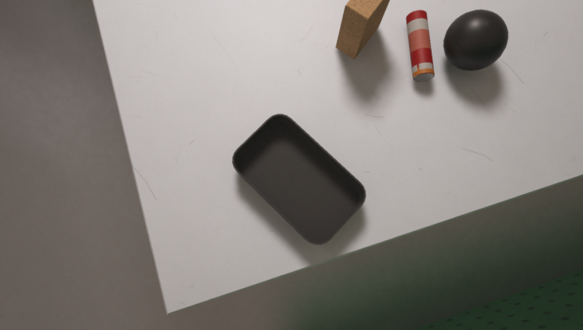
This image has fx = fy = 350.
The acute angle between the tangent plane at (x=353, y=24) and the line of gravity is 0°.
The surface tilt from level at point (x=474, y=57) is 66°.
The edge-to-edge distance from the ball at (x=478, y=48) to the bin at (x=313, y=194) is 15.3 cm.
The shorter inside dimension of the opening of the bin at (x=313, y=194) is 6.9 cm.
